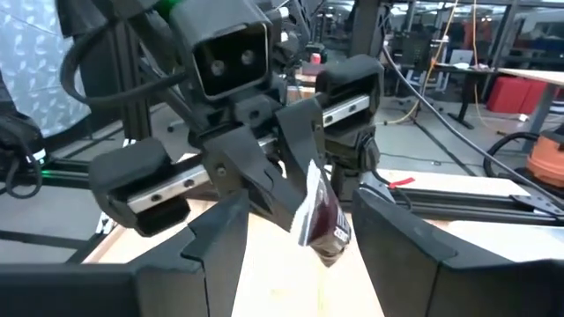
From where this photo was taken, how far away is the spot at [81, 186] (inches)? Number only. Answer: 21
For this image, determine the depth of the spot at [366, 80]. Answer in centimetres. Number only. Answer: 20
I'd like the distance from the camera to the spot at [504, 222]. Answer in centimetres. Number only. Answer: 49
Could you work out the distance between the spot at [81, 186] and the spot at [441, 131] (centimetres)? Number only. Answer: 382
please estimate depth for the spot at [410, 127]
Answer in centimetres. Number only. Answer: 367
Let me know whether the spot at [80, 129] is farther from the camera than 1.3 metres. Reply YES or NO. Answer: YES.
